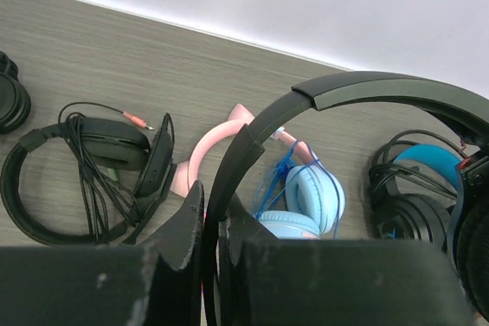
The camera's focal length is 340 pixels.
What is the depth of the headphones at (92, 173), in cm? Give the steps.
Real span ≈ 18.2 cm
Edge pixels: (1, 173), (173, 173)
Apparent span = 173 - 1 = 172 px
Distance = focal length × real span / apparent span = 340 × 18.2 / 172 = 36.0 cm
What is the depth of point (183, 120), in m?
0.484
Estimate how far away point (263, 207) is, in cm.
46.0
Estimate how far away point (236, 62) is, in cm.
54.5
